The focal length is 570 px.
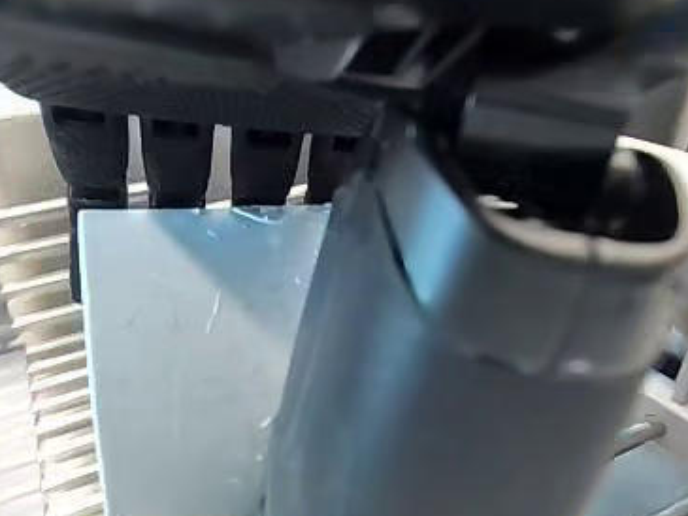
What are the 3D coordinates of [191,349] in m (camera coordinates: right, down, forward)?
(-0.029, 0.017, 0.105)

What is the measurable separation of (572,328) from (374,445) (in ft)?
0.07

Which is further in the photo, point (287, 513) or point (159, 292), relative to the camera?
point (159, 292)

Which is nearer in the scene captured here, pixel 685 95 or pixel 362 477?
pixel 362 477

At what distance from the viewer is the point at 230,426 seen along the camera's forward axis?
0.361 ft

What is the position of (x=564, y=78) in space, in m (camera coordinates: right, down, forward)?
(0.021, -0.017, 0.058)

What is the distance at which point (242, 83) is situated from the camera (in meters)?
0.06

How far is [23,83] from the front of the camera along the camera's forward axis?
0.07 m

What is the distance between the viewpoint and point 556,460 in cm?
5.7

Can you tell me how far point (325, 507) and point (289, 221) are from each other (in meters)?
0.07

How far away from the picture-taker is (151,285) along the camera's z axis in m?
0.10

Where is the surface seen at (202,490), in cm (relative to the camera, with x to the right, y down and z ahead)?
(-2.8, 4.6, 11.0)

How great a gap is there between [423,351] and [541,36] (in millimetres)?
32

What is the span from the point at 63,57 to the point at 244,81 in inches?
0.76

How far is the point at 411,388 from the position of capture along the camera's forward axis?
55mm

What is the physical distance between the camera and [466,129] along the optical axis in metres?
0.06

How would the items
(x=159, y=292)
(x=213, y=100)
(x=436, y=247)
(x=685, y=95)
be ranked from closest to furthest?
(x=436, y=247) < (x=213, y=100) < (x=159, y=292) < (x=685, y=95)

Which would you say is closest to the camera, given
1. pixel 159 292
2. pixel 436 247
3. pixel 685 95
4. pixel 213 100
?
pixel 436 247

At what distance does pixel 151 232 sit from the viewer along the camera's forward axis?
0.11 m

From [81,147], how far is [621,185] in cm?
9.4

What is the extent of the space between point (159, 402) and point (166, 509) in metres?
0.02

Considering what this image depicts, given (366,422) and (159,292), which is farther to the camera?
(159,292)

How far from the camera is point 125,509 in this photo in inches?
4.22
